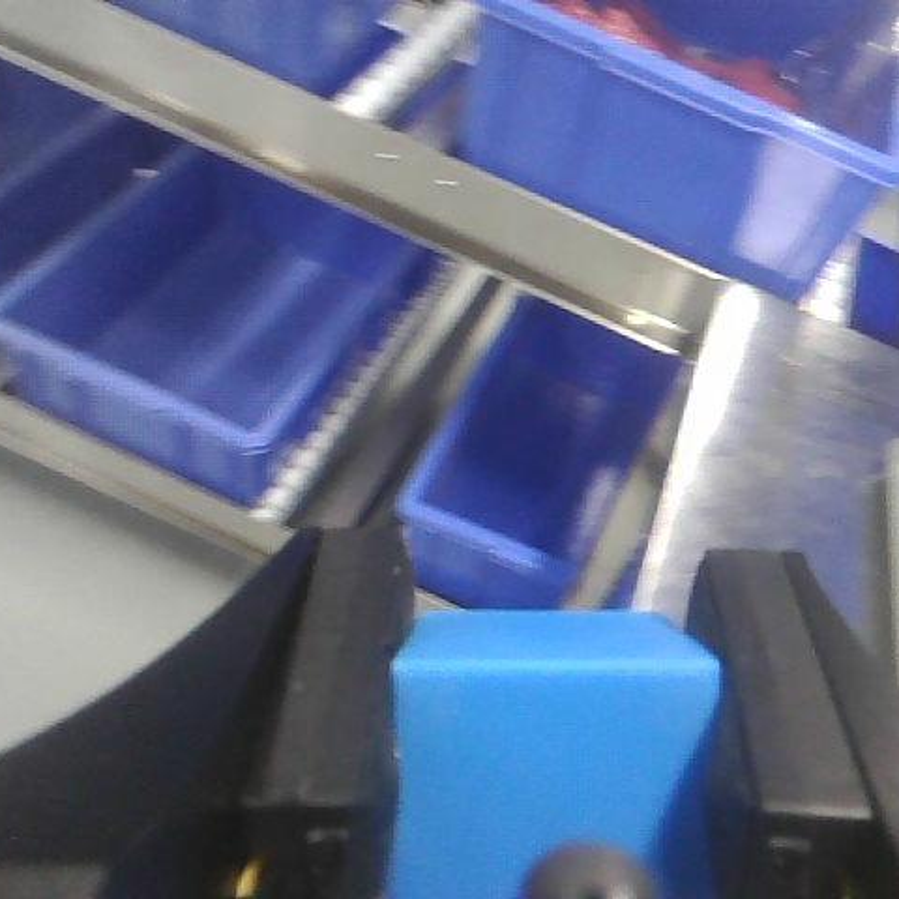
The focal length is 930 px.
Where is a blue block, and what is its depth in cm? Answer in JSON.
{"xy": [551, 751], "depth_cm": 9.5}
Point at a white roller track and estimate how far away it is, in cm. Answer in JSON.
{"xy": [330, 424], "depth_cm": 113.7}
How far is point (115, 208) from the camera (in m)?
1.11
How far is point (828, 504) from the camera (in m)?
0.56
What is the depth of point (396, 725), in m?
0.09
